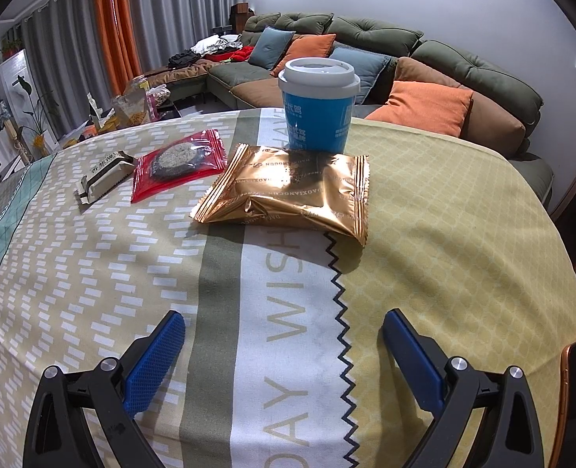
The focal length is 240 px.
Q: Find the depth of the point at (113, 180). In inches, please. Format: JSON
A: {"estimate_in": 6.7}
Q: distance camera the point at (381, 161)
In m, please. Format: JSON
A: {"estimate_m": 0.186}
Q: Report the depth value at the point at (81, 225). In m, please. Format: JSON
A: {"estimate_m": 0.145}
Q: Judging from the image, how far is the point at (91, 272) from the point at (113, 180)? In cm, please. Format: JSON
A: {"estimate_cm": 9.2}
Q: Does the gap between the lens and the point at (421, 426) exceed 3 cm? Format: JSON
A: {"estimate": true}
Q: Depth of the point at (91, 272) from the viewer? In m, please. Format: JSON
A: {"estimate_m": 0.120}
